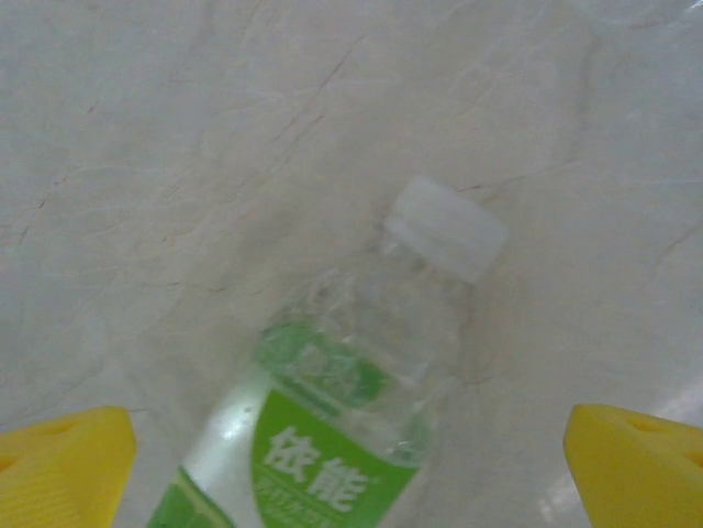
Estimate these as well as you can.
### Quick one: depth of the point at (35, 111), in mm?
170

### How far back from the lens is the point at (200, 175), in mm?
163

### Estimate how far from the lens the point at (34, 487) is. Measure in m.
0.064

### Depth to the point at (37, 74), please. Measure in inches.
6.6

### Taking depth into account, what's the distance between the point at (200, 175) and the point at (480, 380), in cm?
12.8

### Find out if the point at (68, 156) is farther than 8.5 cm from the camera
yes

